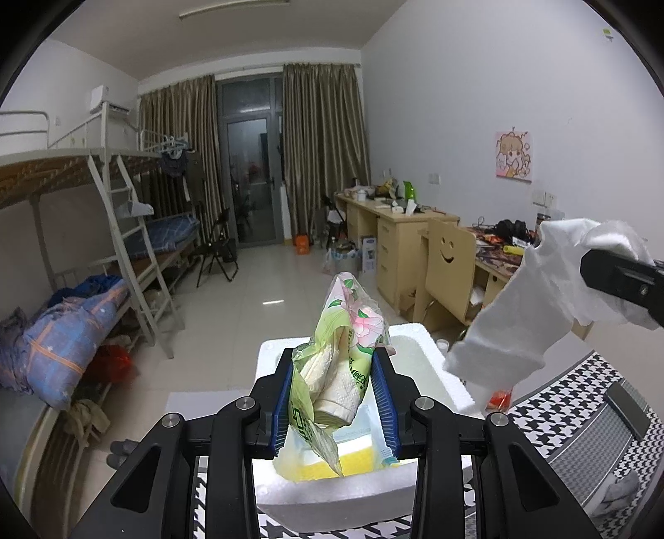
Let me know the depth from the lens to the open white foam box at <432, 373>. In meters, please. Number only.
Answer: 0.22
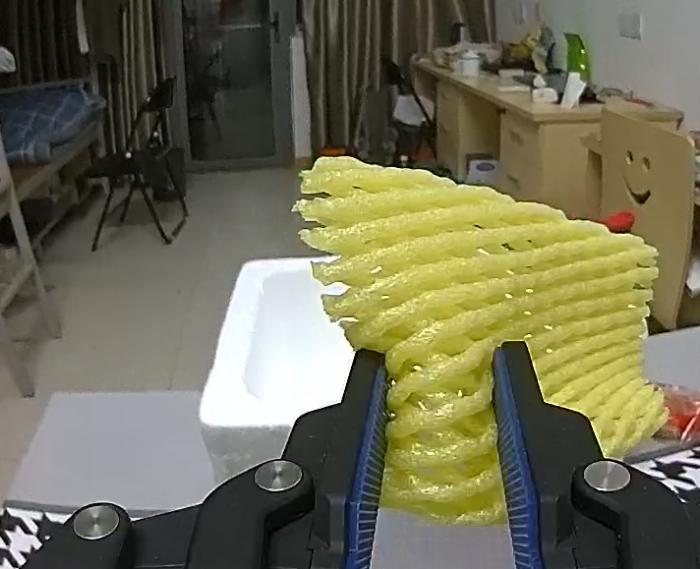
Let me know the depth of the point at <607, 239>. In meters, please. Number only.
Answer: 0.15
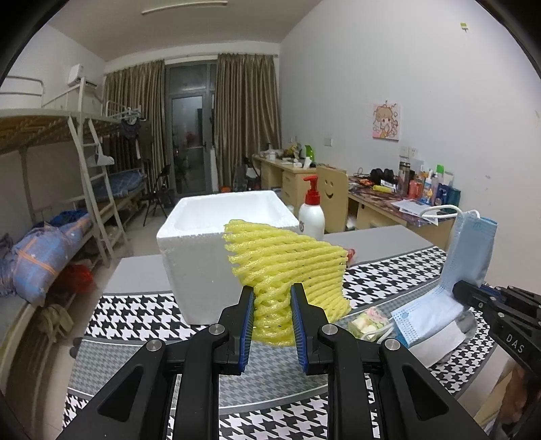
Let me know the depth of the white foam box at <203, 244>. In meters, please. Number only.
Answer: 0.23
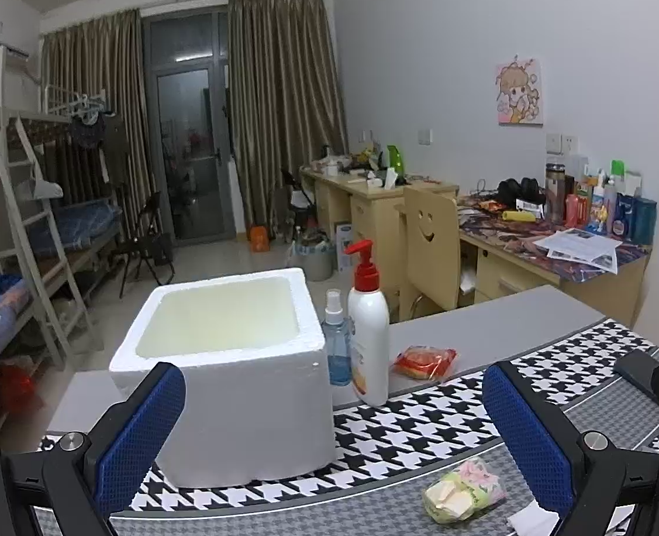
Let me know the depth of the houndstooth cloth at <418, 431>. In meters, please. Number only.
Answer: 0.37
